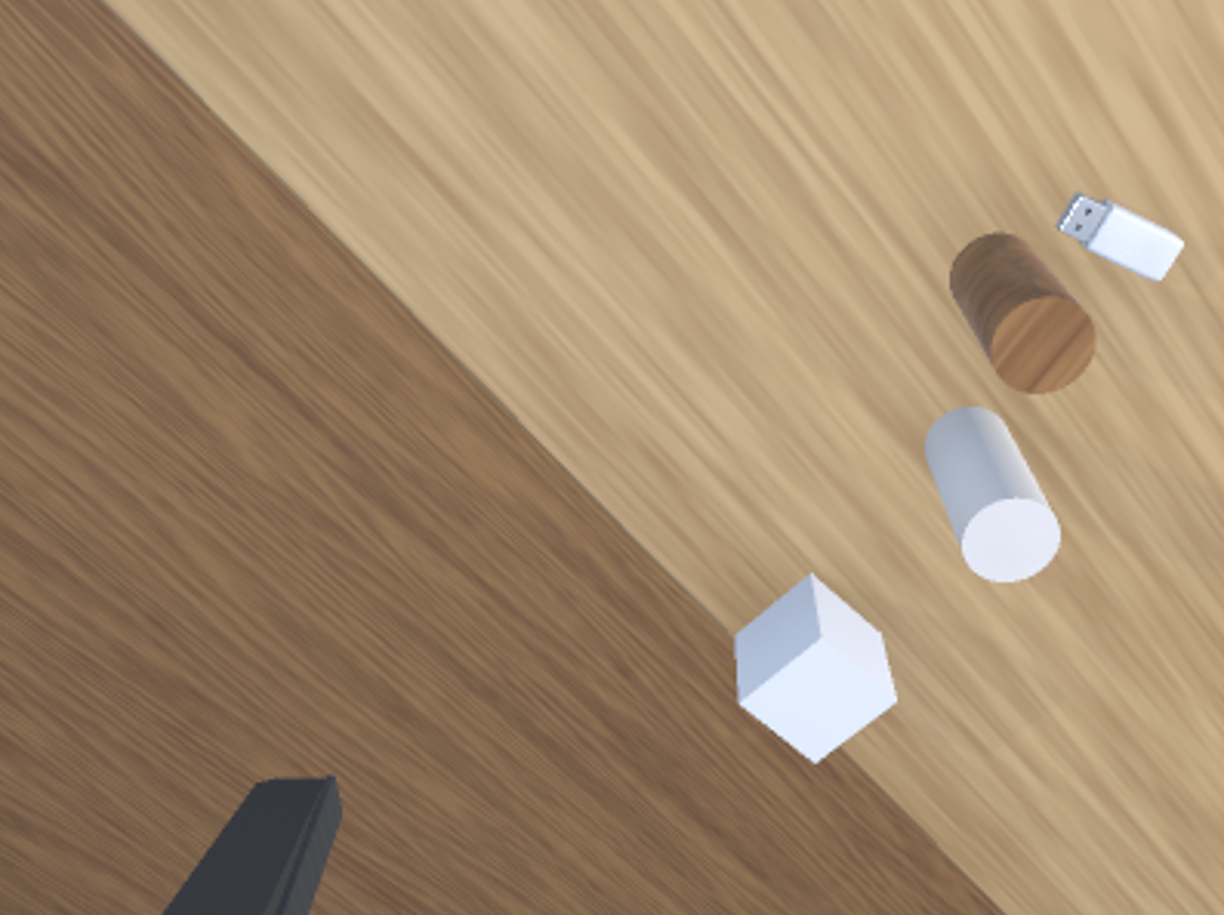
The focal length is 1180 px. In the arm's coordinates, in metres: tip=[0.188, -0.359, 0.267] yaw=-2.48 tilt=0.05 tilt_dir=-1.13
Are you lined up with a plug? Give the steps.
Plug: at (1120, 235)
Spot straight below the gripper: (723, 116)
Offset right in the picture ≈ 0.134 m
Offset up in the picture ≈ -0.036 m
Picture right, in the arm's axes = (cos(yaw), sin(yaw)) = (cos(-2.48), sin(-2.48)) = (-0.789, -0.614)
Picture up, in the arm's axes = (-sin(yaw), cos(yaw)) = (0.614, -0.789)
Move = offset right * picture right + offset up * picture up = 0.134 * (-0.789, -0.614) + (-0.036) * (0.614, -0.789) = (-0.128, -0.054) m
Goal = tip + move = (0.188, -0.359) + (-0.128, -0.054) = (0.060, -0.413) m
Distance to move = sqrt((-0.128)^2 + (-0.054)^2) = 0.139 m
Lined up (within 0.02 m)? 0.139 >= 0.02, so no
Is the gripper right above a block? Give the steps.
Block: at (812, 670)
Spot straight below the gripper: (723, 116)
Offset right in the picture ≈ 0.034 m
Offset up in the picture ≈ -0.194 m
Picture right, in the arm's axes = (cos(yaw), sin(yaw)) = (cos(-2.48), sin(-2.48)) = (-0.789, -0.614)
Picture up, in the arm's axes = (-sin(yaw), cos(yaw)) = (0.614, -0.789)
Move = offset right * picture right + offset up * picture up = 0.034 * (-0.789, -0.614) + (-0.194) * (0.614, -0.789) = (-0.146, 0.132) m
Goal = tip + move = (0.188, -0.359) + (-0.146, 0.132) = (0.042, -0.227) m
Distance to move = sqrt((-0.146)^2 + 0.132^2) = 0.197 m
Lined up (within 0.02 m)? 0.197 >= 0.02, so no
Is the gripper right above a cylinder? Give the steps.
Cylinder: at (1022, 315)
Spot straight below the gripper: (723, 116)
Offset right in the picture ≈ 0.088 m
Offset up in the picture ≈ -0.045 m
Picture right, in the arm's axes = (cos(yaw), sin(yaw)) = (cos(-2.48), sin(-2.48)) = (-0.789, -0.614)
Picture up, in the arm's axes = (-sin(yaw), cos(yaw)) = (0.614, -0.789)
Move = offset right * picture right + offset up * picture up = 0.088 * (-0.789, -0.614) + (-0.045) * (0.614, -0.789) = (-0.097, -0.019) m
Goal = tip + move = (0.188, -0.359) + (-0.097, -0.019) = (0.091, -0.378) m
Distance to move = sqrt((-0.097)^2 + (-0.019)^2) = 0.099 m
Lined up (within 0.02 m)? 0.099 >= 0.02, so no
